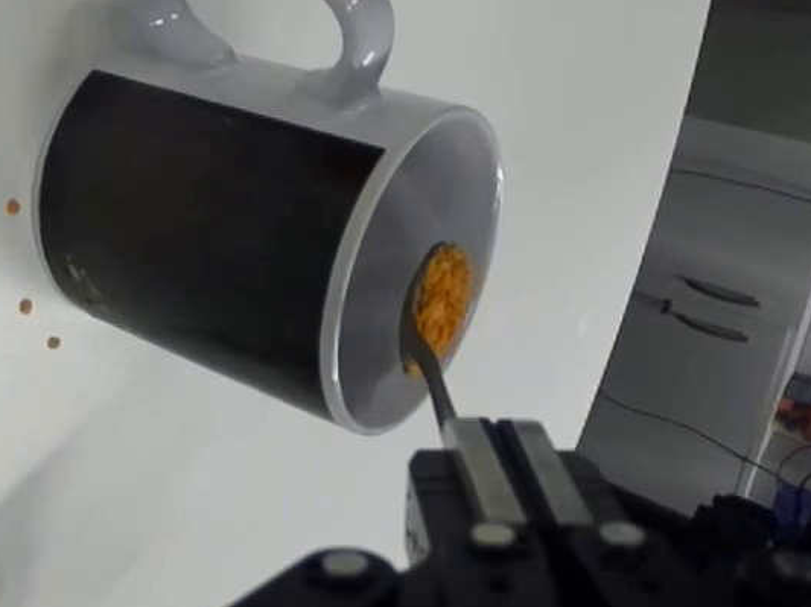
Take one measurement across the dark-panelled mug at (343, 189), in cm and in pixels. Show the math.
True size ≈ 12.2 cm
Edges: (87, 71), (492, 258)
Apparent size = √((492 − 87)² + (258 − 71)²) = 446 px
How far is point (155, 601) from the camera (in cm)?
40.8
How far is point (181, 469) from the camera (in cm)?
39.0
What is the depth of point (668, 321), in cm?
247.1
